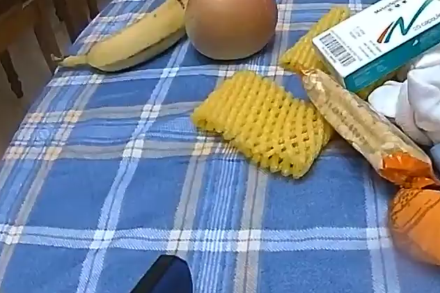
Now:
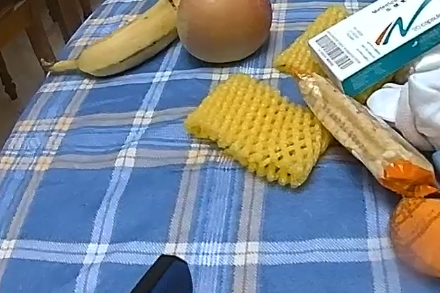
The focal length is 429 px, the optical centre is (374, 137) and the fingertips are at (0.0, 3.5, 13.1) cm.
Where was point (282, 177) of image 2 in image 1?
[285, 168]
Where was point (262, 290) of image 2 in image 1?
[263, 275]
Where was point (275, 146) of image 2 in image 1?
[278, 138]
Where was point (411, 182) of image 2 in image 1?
[409, 173]
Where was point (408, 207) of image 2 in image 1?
[406, 197]
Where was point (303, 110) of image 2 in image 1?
[307, 105]
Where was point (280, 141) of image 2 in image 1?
[284, 134]
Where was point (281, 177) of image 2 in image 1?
[284, 168]
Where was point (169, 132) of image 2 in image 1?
[176, 125]
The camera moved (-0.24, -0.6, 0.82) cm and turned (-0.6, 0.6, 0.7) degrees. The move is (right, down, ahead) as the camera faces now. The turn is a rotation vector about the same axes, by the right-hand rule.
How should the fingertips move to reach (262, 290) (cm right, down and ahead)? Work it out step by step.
In image 1: (263, 275)
Lens distortion: too large to triangulate
Depth ≈ 18.3 cm
Right of the camera ≈ -5.1 cm
Down from the camera ≈ 7.0 cm
From the fingertips = (right, down, depth) − fingertips = (-5.1, 7.0, 18.3) − (0.0, 3.5, 13.1) = (-5.1, 3.5, 5.2) cm
Between the fingers? no
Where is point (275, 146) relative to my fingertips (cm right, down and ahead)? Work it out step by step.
In image 1: (278, 138)
Lens distortion: small
Corrected for the turn = (278, 138) rotated by (0.6, -0.6, -0.7) degrees = (273, 135)
Disparity in y = 135 − 146 = -11 px
Pixels from centre = 135 − 137 = -2 px
Depth = (focal length × move down − pixels from centre × move ahead) / disparity = (429 × (-0.6) − (-2) × 0.82) / (-11) = (-257.4 − (-1.64)) / (-11) = -255.76 / (-11) = 23.3 cm
Right of the camera = (x − centre x) × depth / focal length = (275 − 374) × 23.3 / 429 = -5.4 cm
Down from the camera = (y − centre y) × depth / focal length = (146 − 137) × 23.3 / 429 = 0.5 cm
From the fingertips = (right, down, depth) − fingertips = (-5.4, 0.5, 23.3) − (0.0, 3.5, 13.1) = (-5.4, -3.0, 10.2) cm
Between the fingers? no
